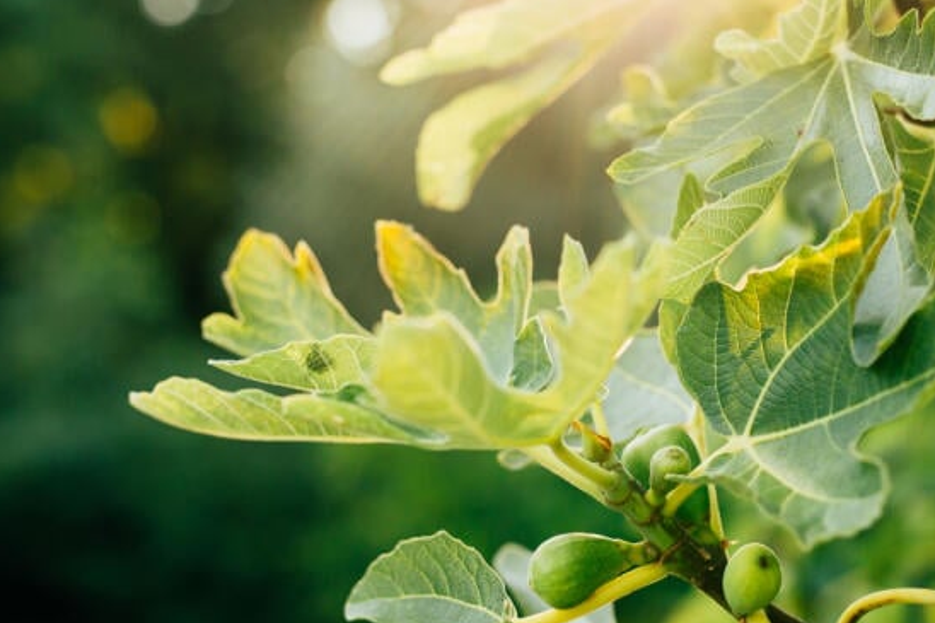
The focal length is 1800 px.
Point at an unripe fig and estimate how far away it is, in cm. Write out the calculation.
Location: (580, 565)
Edge pixels: (531, 581), (645, 547)
Size in pixels = sqrt((645 - 531)^2 + (581 - 547)^2) = 119 px
Actual size ≈ 3.7 cm
Depth = focal length * actual size / size in pixels = 1800 * 3.7 / 119 = 56.0 cm
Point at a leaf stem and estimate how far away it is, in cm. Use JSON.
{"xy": [591, 601], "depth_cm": 56.3}
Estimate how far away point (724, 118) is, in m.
0.59
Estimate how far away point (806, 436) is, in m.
0.53
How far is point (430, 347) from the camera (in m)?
0.46
